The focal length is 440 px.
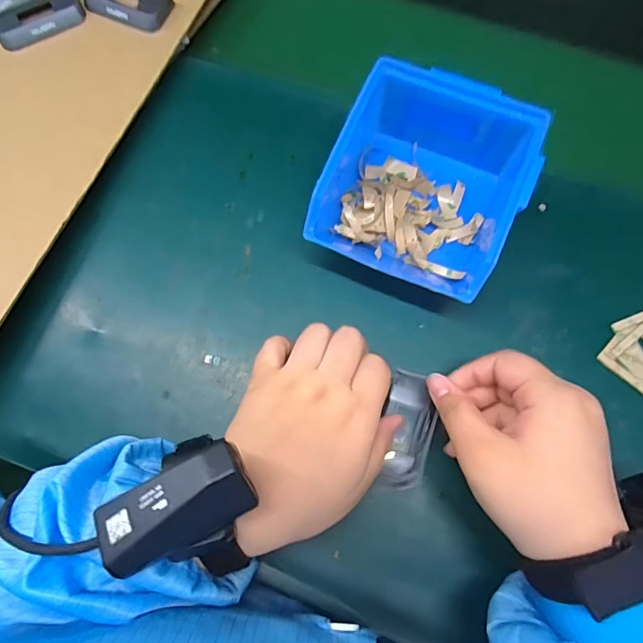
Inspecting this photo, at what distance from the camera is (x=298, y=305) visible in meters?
0.32

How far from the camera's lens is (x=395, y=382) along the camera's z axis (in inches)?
12.17

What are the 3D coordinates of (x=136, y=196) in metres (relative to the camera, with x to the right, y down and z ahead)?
(-0.144, -0.096, 0.340)

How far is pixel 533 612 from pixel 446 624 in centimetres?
6.3

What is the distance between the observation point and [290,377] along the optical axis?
260mm

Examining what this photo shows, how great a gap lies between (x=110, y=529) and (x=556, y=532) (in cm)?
21.1

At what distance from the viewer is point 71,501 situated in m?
0.21

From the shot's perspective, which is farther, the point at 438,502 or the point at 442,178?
the point at 442,178

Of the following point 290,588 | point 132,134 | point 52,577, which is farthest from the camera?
point 132,134

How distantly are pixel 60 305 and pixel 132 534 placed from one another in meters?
0.21

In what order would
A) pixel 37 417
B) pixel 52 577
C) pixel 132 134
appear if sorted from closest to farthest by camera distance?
pixel 52 577, pixel 37 417, pixel 132 134

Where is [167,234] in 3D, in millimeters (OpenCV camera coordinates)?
(-118, -65, 334)

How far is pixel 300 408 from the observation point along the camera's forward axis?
247 mm

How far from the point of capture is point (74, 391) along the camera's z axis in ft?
1.01

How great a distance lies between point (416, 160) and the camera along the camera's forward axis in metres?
0.36

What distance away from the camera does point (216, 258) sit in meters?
0.33

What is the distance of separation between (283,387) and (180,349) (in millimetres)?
103

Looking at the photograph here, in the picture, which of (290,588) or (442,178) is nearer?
(290,588)

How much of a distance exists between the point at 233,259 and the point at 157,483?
0.607 feet

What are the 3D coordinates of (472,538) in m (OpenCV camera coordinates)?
(0.100, 0.144, 0.287)

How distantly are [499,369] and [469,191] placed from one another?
0.500 feet

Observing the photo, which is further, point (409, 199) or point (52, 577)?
point (409, 199)

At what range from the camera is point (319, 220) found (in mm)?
300
